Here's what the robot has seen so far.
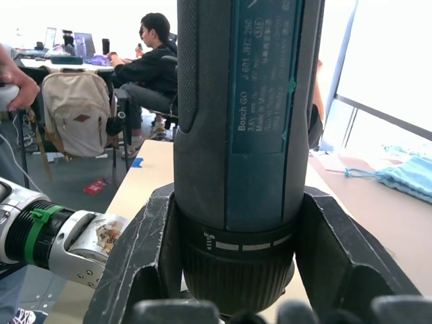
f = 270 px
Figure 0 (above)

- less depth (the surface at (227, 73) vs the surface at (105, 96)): The surface at (227, 73).
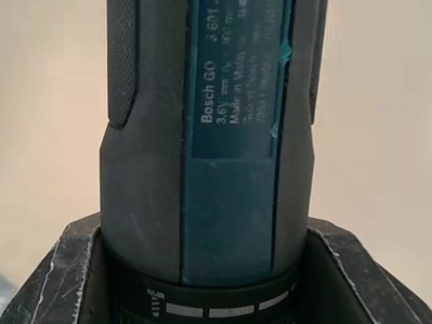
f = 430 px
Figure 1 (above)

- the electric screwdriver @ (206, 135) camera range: 6.2 cm.
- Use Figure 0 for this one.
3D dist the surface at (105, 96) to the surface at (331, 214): 131.6 cm.
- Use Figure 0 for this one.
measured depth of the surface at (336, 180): 55.3 cm.
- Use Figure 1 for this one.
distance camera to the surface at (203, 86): 6.0 cm.
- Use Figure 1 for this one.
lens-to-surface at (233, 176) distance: 6.4 cm.
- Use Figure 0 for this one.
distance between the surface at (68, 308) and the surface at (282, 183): 27.5 cm.
